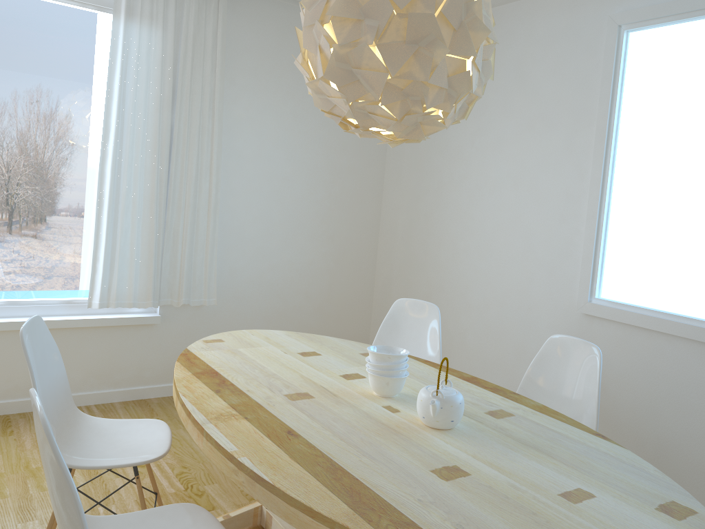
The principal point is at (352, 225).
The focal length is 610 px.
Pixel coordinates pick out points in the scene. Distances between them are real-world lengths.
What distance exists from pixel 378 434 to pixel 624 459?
71 cm

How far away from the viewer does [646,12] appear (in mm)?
3023

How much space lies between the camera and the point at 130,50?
3635 millimetres

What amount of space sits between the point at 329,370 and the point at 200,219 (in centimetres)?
189

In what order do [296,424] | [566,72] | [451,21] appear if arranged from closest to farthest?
[451,21] < [296,424] < [566,72]

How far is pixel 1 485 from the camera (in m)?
2.69

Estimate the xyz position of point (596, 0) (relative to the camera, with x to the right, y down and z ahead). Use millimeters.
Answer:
(1328, -1228, 3316)

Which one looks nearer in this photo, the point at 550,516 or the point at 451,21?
the point at 550,516

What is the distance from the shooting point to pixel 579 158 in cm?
336

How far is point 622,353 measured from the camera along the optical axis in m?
3.10

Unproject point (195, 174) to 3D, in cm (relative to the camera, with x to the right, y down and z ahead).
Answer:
(-100, -33, 388)

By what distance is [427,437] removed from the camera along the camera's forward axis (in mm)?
1786

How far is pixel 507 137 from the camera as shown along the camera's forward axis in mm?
3796

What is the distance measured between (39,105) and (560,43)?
9.89ft

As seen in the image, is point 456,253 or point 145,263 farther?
point 456,253

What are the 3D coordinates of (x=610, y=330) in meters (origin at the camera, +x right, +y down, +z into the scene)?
(1.34, 0.54, 3.16)

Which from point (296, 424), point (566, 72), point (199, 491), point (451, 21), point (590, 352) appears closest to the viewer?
point (451, 21)

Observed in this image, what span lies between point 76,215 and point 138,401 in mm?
1223

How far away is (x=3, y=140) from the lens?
343 centimetres

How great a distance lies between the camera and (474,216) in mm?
3999

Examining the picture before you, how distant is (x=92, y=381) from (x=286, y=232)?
158 centimetres

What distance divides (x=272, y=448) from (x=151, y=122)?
2.61 meters

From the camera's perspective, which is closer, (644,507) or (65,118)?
(644,507)
